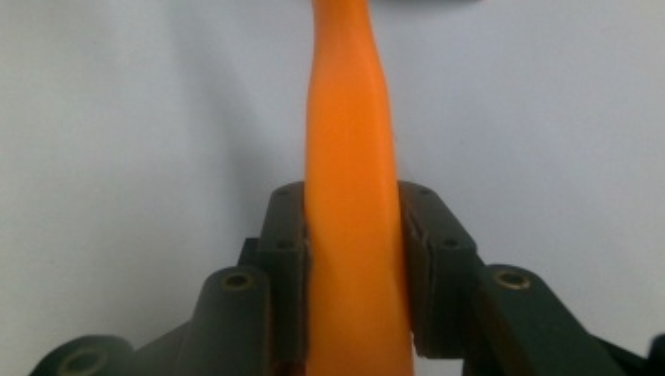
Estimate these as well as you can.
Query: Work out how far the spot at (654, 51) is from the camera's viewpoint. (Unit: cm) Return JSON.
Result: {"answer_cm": 26.0}
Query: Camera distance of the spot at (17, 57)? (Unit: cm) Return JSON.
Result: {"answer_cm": 18.2}
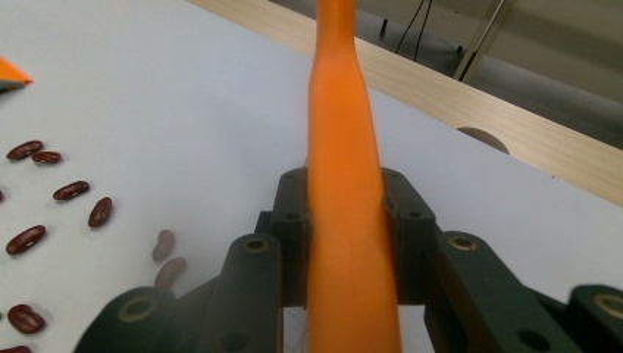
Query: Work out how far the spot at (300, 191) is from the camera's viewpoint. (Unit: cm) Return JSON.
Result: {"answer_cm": 9.3}
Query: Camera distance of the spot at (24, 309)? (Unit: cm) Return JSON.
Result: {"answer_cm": 12.8}
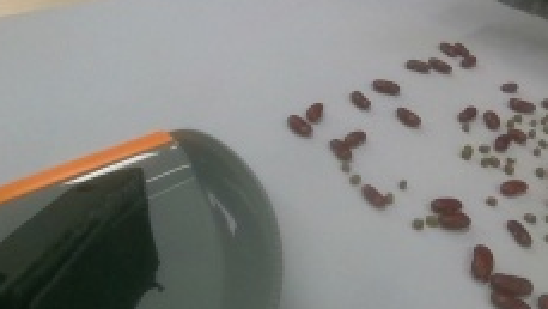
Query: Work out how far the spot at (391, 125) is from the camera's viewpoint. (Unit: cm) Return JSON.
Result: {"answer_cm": 28.5}
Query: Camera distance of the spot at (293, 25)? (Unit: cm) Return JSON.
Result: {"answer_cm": 37.1}
